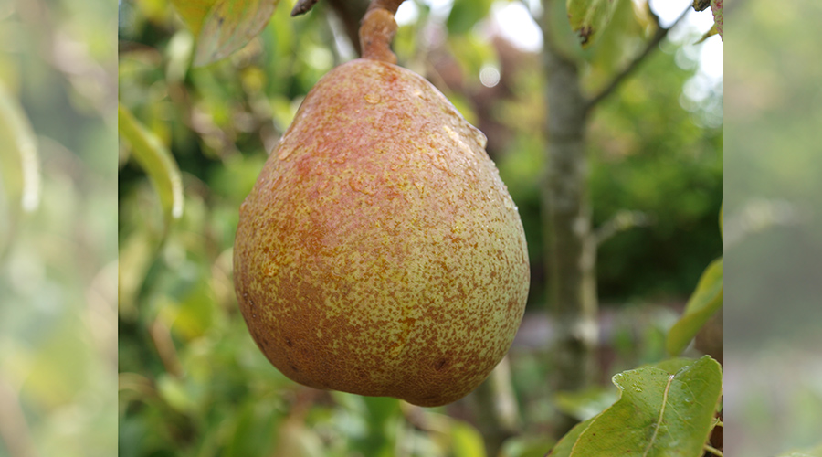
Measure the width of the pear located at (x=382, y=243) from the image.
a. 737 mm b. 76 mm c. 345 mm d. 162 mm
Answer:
b
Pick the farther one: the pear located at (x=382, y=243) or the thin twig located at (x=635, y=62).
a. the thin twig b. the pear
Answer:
a
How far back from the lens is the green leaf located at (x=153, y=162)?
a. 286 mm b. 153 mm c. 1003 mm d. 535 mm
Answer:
a
